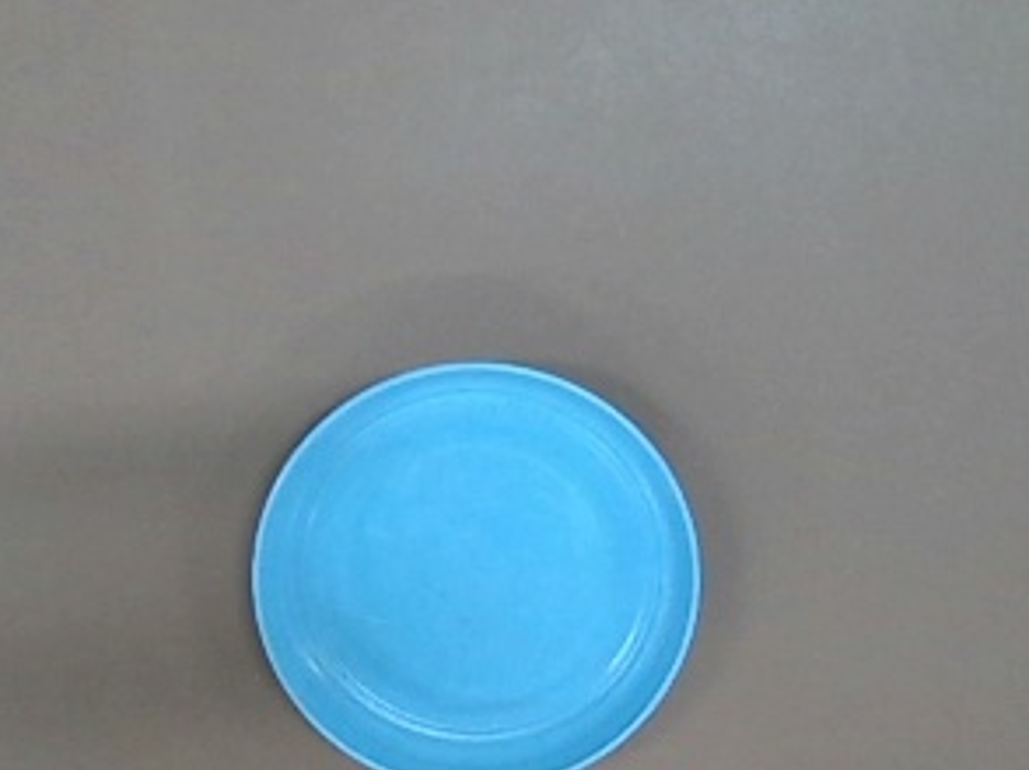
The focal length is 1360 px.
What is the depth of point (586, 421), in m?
0.59
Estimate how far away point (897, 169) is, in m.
0.58
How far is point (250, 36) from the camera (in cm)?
58.0
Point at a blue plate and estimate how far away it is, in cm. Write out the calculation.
Pixel: (481, 582)
Edges: (250, 579), (701, 579)
Apparent span = 701 - 250 = 451 px
Real span: about 20.0 cm
Depth = focal length * real span / apparent span = 1360 * 20.0 / 451 = 60.3 cm
